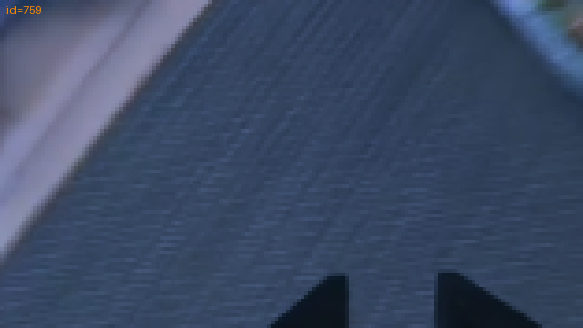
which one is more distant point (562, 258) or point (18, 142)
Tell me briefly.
Point (18, 142) is more distant.
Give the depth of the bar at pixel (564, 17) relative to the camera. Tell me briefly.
About 28.4 centimetres from the camera.
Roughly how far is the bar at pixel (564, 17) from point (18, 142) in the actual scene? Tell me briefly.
Straight line: 31.5 centimetres.
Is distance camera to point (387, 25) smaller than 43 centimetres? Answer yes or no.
yes
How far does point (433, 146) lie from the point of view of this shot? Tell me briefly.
About 28.5 centimetres.
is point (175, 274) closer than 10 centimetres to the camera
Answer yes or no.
no
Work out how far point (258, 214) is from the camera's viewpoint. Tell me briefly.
Approximately 28.6 centimetres.
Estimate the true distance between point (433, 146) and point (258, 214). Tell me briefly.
About 10.2 centimetres apart.
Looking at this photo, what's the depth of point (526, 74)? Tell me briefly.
Close to 29.2 centimetres.
